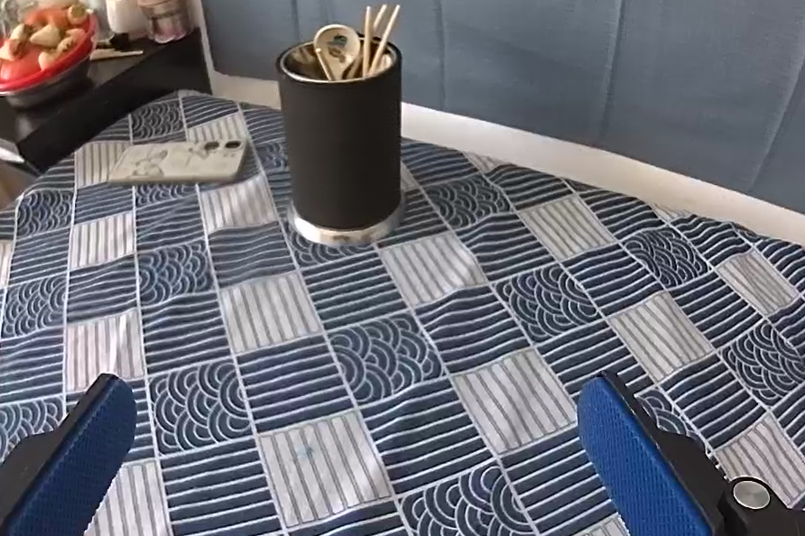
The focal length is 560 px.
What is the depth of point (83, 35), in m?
0.639
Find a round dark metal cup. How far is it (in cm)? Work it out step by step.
Position in the image: (343, 129)
Opposite edges: (286, 144), (399, 144)
Apparent size = 399 - 286 = 113 px
True size ~ 9.7 cm
Depth = focal length * true size / apparent size = 560 * 9.7 / 113 = 48.1 cm
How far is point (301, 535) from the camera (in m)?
0.305
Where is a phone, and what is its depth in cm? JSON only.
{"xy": [168, 162], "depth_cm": 61.8}
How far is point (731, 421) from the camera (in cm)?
33.1
